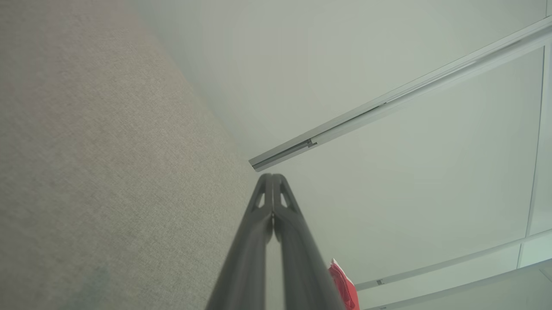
Let me know the depth of the spot at pixel 445,41.
1: 0.974 m 2: 1.642 m 3: 0.343 m 4: 0.578 m
Answer:
4: 0.578 m
How far is the spot at pixel 464,267 from me, looking through this camera?
1: 0.506 m 2: 1.077 m
Answer:
2: 1.077 m
Judge whether the spot at pixel 260,107 lies more than 0.3 m away from the camera.
1: Yes 2: No
Answer:
1: Yes
Out of the spot at pixel 470,287 and the spot at pixel 423,149, which is closer in?
1: the spot at pixel 423,149 2: the spot at pixel 470,287
Answer:
1: the spot at pixel 423,149
